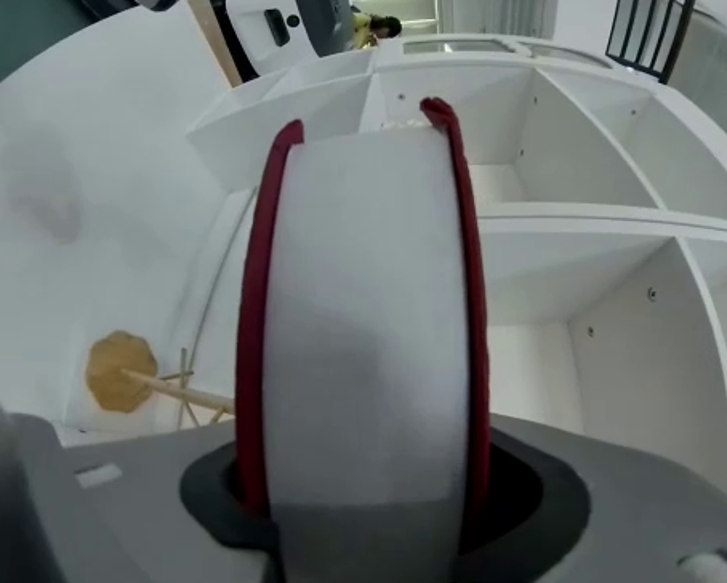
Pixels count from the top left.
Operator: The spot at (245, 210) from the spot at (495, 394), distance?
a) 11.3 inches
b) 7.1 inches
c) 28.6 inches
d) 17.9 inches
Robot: c)
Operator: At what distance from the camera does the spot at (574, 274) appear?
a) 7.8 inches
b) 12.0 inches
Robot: a)
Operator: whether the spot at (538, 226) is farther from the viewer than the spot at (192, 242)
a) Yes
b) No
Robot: b)
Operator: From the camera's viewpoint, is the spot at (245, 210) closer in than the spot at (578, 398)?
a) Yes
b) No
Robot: b)
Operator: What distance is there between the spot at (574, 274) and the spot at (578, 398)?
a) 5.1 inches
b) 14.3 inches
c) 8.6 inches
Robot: c)
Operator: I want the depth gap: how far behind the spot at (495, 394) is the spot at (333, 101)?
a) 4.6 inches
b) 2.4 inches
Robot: a)
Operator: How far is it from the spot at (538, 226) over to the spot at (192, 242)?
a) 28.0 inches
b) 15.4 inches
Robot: a)
